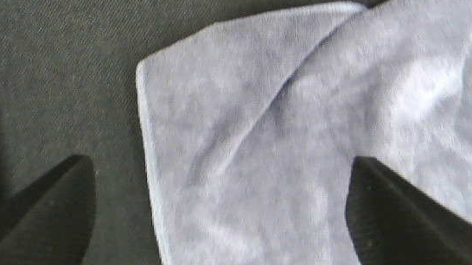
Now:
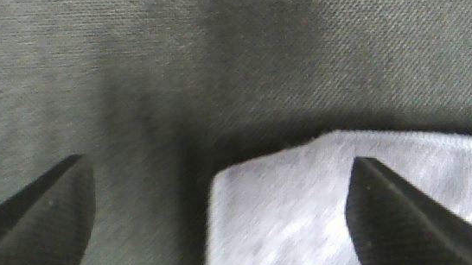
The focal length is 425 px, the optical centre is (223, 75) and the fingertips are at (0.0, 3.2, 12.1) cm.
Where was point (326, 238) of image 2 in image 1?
[219, 90]
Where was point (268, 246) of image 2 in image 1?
[178, 99]
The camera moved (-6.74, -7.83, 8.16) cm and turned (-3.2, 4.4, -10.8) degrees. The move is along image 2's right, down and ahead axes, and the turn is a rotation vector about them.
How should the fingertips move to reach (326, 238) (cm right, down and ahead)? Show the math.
In image 1: (219, 90)
Lens distortion: small
Without the rotation = (219, 90) rotated by (3.2, -4.4, 10.8) degrees = (186, 62)
Shift in y = 62 − 238 = -176 px
Pixels from centre = 62 − 75 = -13 px
Depth = (focal length × move down − pixels from centre × move ahead) / shift = (425 × (-7.83) − (-13) × 8.16) / (-176) = (-3327.75 − (-106.08)) / (-176) = -3221.67 / (-176) = 18.3 cm
Right of the camera = (x − centre x) × depth / focal length = (326 − 223) × 18.3 / 425 = 4.4 cm
Down from the camera = (y − centre y) × depth / focal length = (238 − 75) × 18.3 / 425 = 7.0 cm
From the fingertips = (right, down, depth) − fingertips = (4.4, 7.0, 18.3) − (0.0, 3.2, 12.1) = (4.4, 3.8, 6.2) cm
Between the fingers? no
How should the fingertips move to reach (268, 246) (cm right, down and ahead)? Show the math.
In image 1: (178, 99)
Lens distortion: small
Without the rotation = (178, 99) rotated by (3.2, -4.4, 10.8) degrees = (143, 63)
Shift in y = 63 − 246 = -183 px
Pixels from centre = 63 − 75 = -12 px
Depth = (focal length × move down − pixels from centre × move ahead) / shift = (425 × (-7.83) − (-12) × 8.16) / (-183) = (-3327.75 − (-97.92)) / (-183) = -3229.83 / (-183) = 17.6 cm
Right of the camera = (x − centre x) × depth / focal length = (268 − 223) × 17.6 / 425 = 1.9 cm
Down from the camera = (y − centre y) × depth / focal length = (246 − 75) × 17.6 / 425 = 7.1 cm
From the fingertips = (right, down, depth) − fingertips = (1.9, 7.1, 17.6) − (0.0, 3.2, 12.1) = (1.9, 3.9, 5.5) cm
Between the fingers? no
